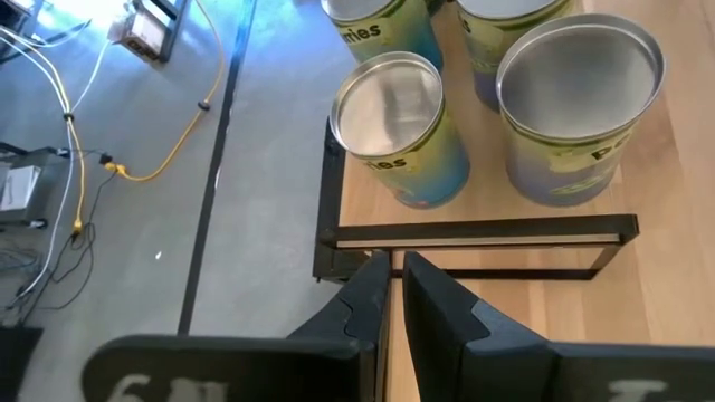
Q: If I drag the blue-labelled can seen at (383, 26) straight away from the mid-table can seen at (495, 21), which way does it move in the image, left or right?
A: left
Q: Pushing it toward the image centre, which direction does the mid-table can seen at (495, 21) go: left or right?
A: left
